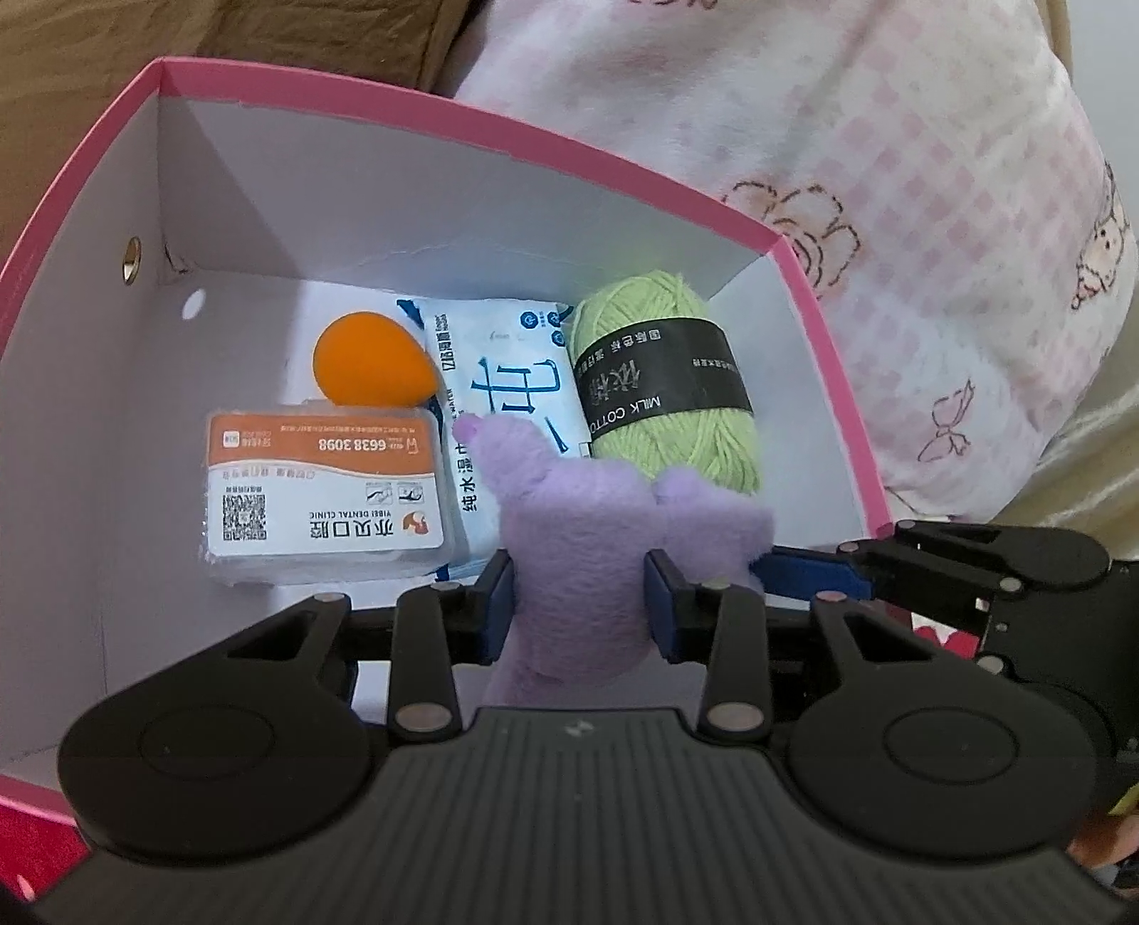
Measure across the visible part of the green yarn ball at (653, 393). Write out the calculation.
Physical size ≈ 7.1 cm
Endpoints: (582, 410), (740, 374)
Apparent size = √((740 − 582)² + (410 − 374)²) = 162 px
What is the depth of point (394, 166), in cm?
16.9
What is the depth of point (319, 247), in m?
0.20
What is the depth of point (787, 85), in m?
0.19
